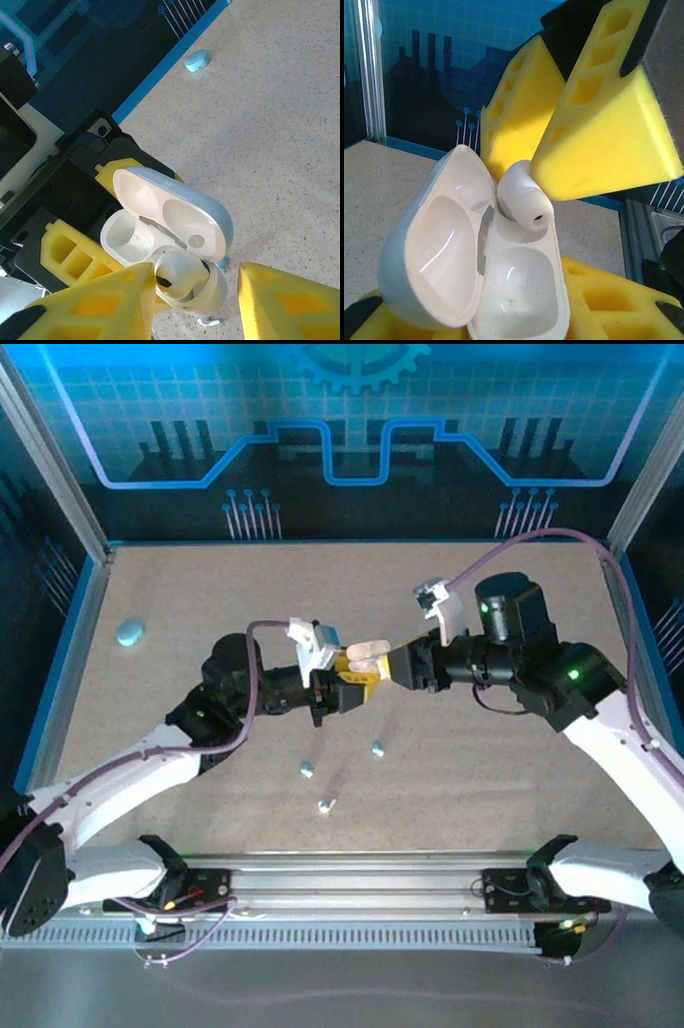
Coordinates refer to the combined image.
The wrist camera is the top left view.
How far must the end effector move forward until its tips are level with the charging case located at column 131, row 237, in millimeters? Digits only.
29

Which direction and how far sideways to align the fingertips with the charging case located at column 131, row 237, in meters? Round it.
0.03 left

